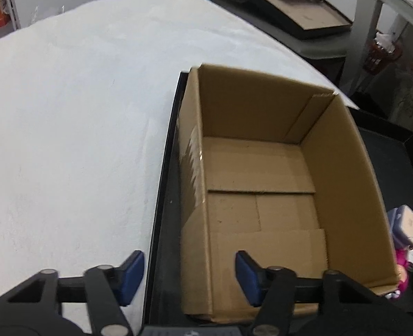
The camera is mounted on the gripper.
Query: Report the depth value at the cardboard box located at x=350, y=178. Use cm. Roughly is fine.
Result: 21 cm
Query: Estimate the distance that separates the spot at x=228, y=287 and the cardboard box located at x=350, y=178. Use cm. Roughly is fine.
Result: 14 cm
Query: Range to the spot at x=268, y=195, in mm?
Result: 249 mm
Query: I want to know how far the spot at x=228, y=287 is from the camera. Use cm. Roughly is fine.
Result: 19 cm
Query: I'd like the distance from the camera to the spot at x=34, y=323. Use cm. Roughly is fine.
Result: 5 cm
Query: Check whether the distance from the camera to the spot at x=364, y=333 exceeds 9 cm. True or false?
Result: false
